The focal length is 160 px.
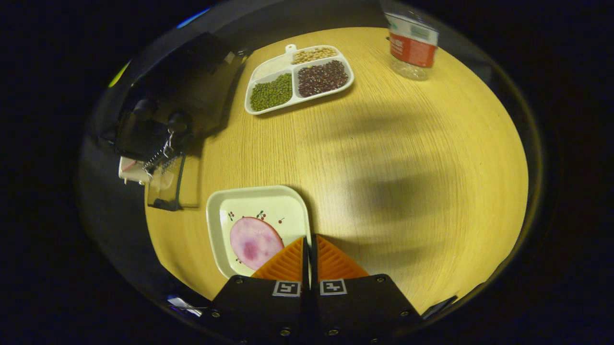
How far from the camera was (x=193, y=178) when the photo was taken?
23.2 centimetres

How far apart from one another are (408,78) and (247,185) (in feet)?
0.88

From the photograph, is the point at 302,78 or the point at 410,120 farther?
the point at 302,78

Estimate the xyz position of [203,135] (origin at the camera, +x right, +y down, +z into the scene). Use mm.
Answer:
(-205, -89, 239)

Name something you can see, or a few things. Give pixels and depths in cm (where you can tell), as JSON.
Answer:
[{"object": "bottle", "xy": [411, 45]}, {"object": "square plate", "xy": [288, 208], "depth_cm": 15.4}]

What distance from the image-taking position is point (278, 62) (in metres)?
0.19

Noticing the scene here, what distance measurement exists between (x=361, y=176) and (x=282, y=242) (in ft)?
0.37

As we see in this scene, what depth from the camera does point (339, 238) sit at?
0.437 feet

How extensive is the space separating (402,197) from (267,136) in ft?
0.55

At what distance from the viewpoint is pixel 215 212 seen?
7.08 inches

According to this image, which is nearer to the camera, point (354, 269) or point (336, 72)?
point (354, 269)

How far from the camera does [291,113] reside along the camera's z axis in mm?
176

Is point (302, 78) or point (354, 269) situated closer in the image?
point (354, 269)

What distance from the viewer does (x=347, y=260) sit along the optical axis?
94 millimetres

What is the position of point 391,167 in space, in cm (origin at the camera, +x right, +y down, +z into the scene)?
(7.8, -0.9, 12.9)

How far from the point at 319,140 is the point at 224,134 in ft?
0.54

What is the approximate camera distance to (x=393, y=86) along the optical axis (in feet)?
0.45

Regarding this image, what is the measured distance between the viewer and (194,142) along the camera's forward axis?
0.781 feet
